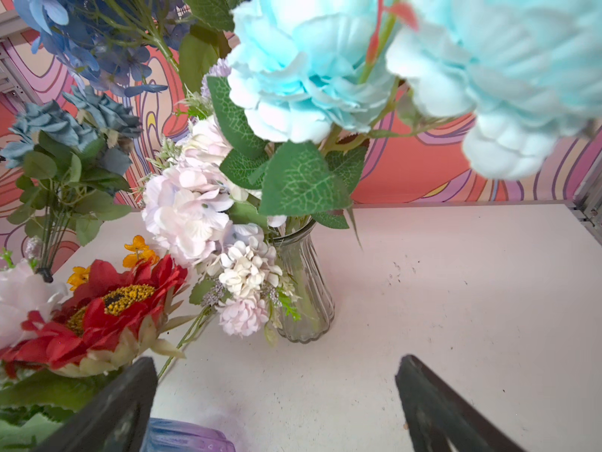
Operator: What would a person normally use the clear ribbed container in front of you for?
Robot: It is normally used to hold and display flowers.
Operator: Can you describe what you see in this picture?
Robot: Colorful, artificial-looking flowers stand on a white surface in front of a pink, swirly patterned backdrop, with two dark gripper fingers at the bottom.
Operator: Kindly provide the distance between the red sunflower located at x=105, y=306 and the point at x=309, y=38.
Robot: 15.7 cm
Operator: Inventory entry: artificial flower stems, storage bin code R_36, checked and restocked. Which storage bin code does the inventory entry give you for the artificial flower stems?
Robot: The storage bin code is R_36.
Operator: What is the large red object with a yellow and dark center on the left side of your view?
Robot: It is a red flower that looks like a sunflower.
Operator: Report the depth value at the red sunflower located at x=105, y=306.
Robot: 13.0 cm
